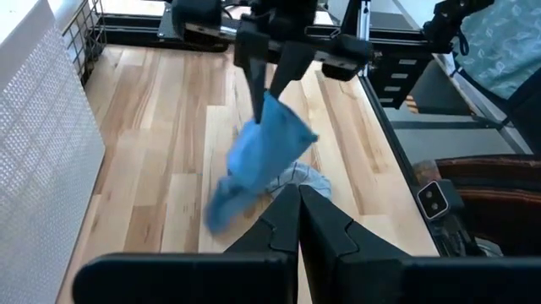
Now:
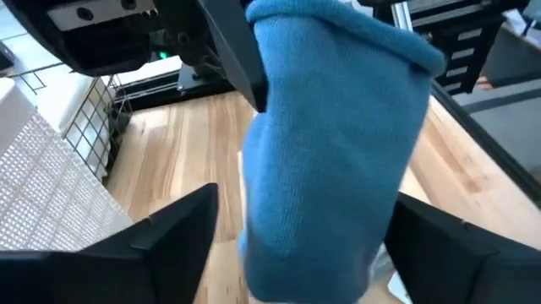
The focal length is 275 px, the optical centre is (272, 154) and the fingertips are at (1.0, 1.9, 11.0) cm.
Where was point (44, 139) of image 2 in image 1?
[58, 47]
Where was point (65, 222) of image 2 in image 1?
[62, 122]
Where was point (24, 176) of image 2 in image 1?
[44, 72]
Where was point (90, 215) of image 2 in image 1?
[78, 124]
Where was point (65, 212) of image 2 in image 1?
[63, 114]
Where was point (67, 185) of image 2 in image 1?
[67, 91]
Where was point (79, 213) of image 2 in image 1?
[71, 118]
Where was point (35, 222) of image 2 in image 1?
[44, 116]
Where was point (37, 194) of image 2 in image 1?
[49, 91]
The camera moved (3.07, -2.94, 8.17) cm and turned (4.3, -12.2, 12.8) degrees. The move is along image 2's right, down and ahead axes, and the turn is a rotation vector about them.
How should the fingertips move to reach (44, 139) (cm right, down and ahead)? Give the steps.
In image 1: (58, 47)
Lens distortion: small
With the camera's turn undone = (58, 47) rotated by (-4.3, 12.2, -12.8) degrees = (129, 118)
Disparity in x = 129 - 44 = 85 px
Pixels from centre = 129 - 272 = -143 px
Depth = (focal length * move right - pixels from centre * move ahead) / disparity = (275 * 3.07 - (-143) * 8.17) / 85 = (844.25 - (-1168.31)) / 85 = 2012.56 / 85 = 23.7 cm
Right of the camera: about -20.0 cm
Down from the camera: about -1.3 cm
Offset = (right, down, depth) - fingertips = (-20.0, -1.3, 23.7) - (1.0, 1.9, 11.0) = (-21.0, -3.2, 12.7) cm
Between the fingers? no
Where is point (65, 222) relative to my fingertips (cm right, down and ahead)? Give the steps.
In image 1: (62, 122)
Lens distortion: small
With the camera's turn undone = (62, 122) rotated by (-4.3, 12.2, -12.8) degrees = (143, 181)
Disparity in x = 143 - 65 = 78 px
Pixels from centre = 143 - 272 = -129 px
Depth = (focal length * move right - pixels from centre * move ahead) / disparity = (275 * 3.07 - (-129) * 8.17) / 78 = (844.25 - (-1053.93)) / 78 = 1898.18 / 78 = 24.3 cm
Right of the camera: about -18.6 cm
Down from the camera: about 6.1 cm
Offset = (right, down, depth) - fingertips = (-18.6, 6.1, 24.3) - (1.0, 1.9, 11.0) = (-19.6, 4.2, 13.3) cm
Between the fingers? no
